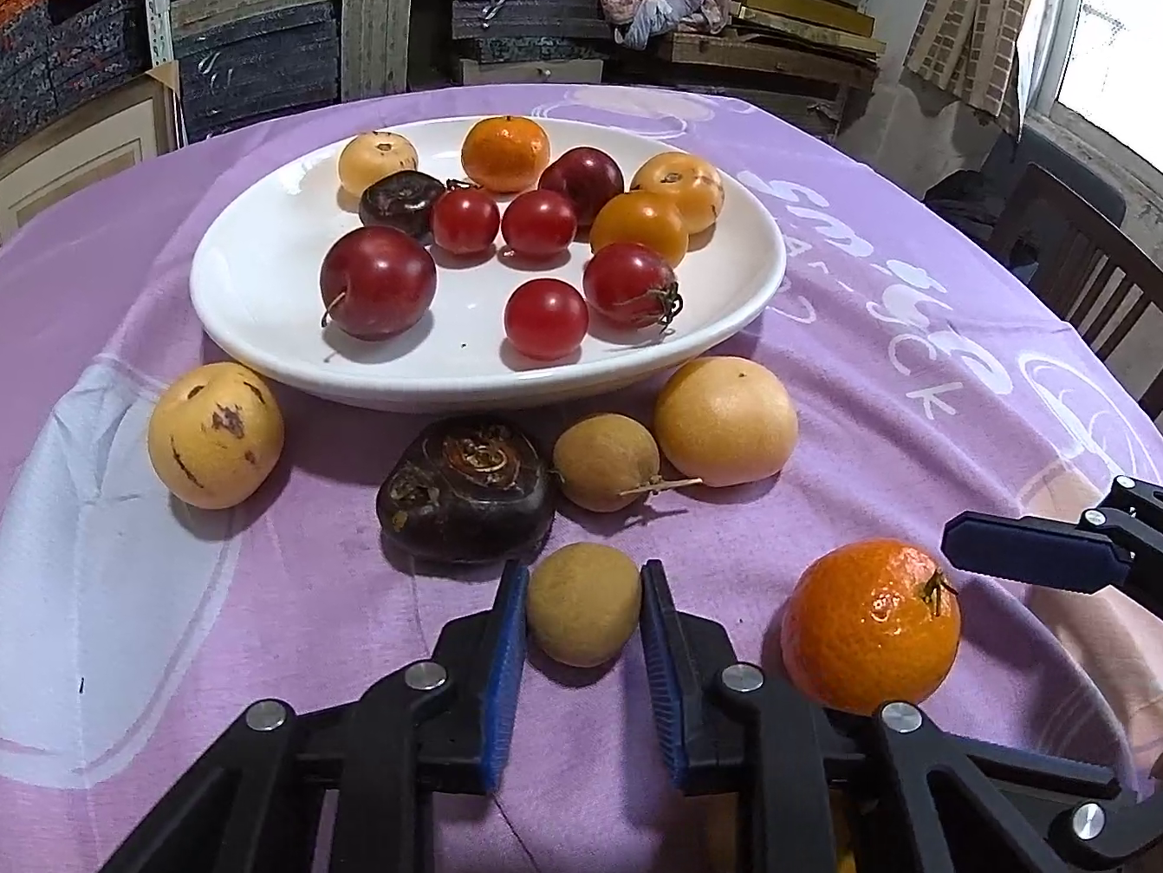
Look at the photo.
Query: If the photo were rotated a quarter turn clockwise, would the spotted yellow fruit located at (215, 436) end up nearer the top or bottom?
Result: top
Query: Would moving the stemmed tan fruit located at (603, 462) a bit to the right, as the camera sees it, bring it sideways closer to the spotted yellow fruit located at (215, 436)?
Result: no
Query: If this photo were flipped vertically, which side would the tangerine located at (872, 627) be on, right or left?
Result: right
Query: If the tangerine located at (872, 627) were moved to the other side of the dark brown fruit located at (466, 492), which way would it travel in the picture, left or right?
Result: left
